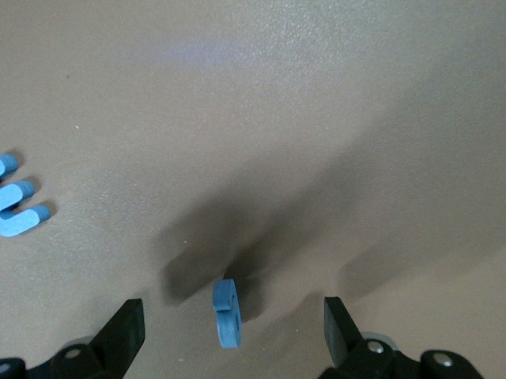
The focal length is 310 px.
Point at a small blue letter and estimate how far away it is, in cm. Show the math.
Location: (228, 313)
Edges: (221, 278), (233, 347)
Span in pixels = √((233 - 221)² + (347 - 278)²) = 70 px
Real span ≈ 3.2 cm
Distance = focal length × real span / span in pixels = 310 × 3.2 / 70 = 14.2 cm
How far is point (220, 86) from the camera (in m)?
0.137
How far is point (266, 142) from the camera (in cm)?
14.2
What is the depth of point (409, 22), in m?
0.130
